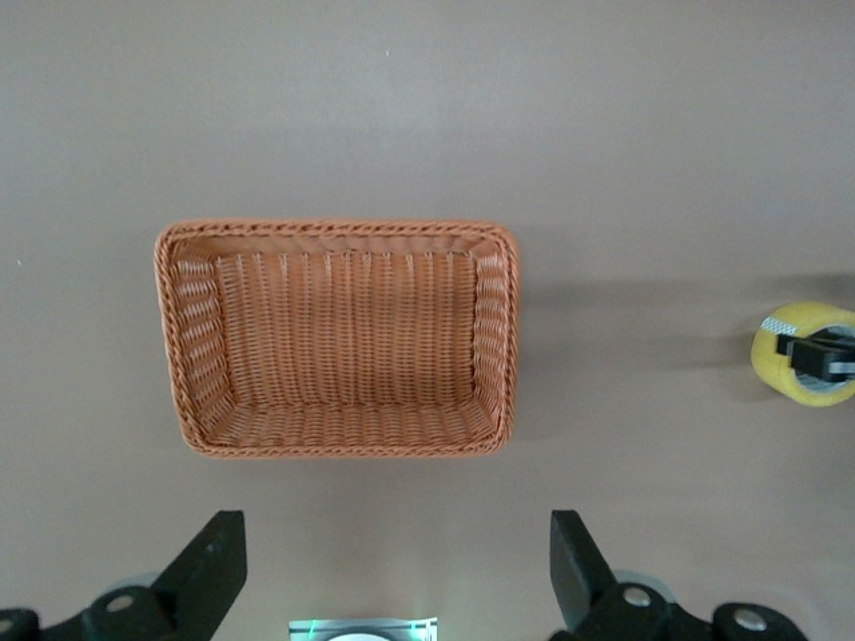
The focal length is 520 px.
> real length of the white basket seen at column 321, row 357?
not found
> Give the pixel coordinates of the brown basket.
column 341, row 339
